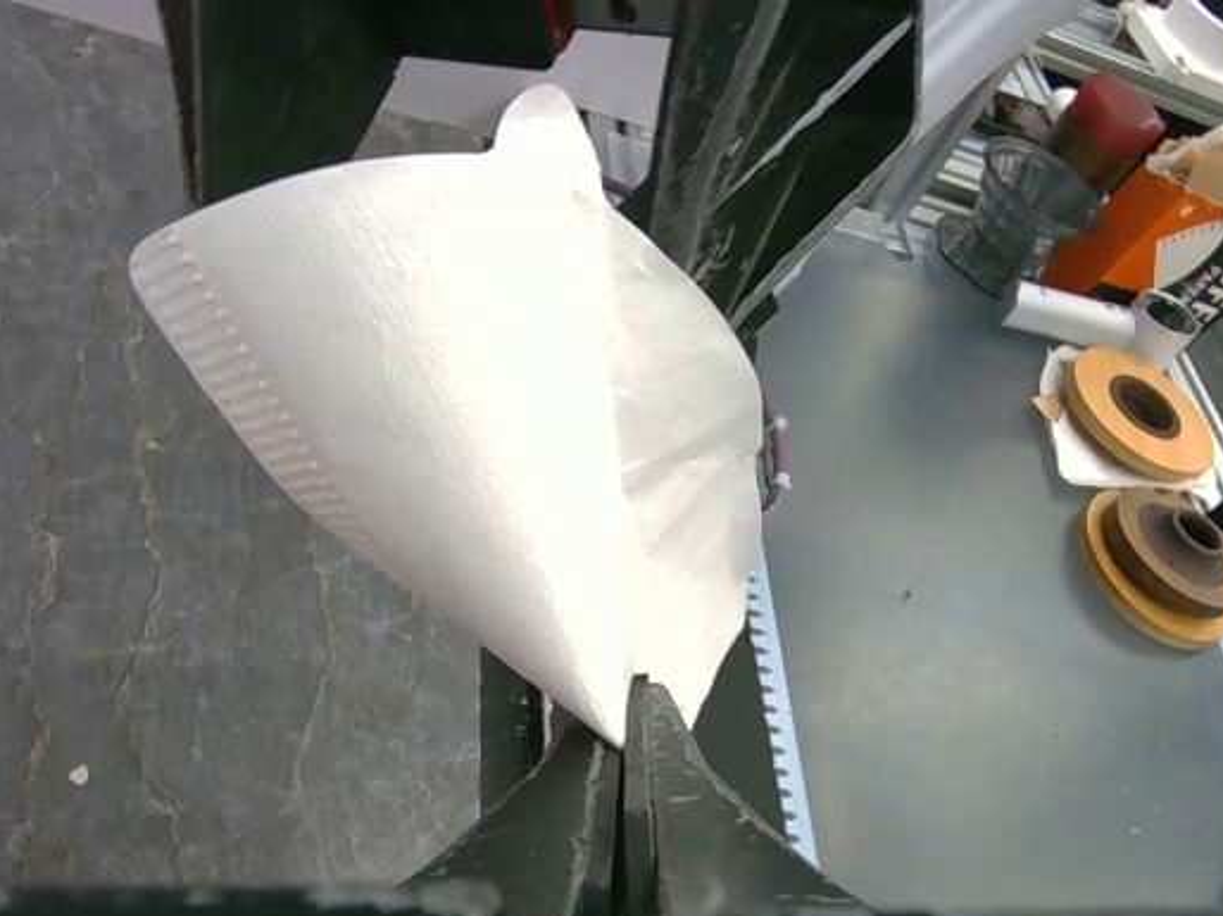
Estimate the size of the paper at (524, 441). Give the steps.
Physical size ≈ 8.7 cm
Edges: (334, 170), (704, 698)
Size in the image = √((704 − 334)² + (698 − 170)²) = 645 px
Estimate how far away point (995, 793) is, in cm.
52.9
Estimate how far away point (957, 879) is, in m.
0.491
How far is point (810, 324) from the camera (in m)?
0.693
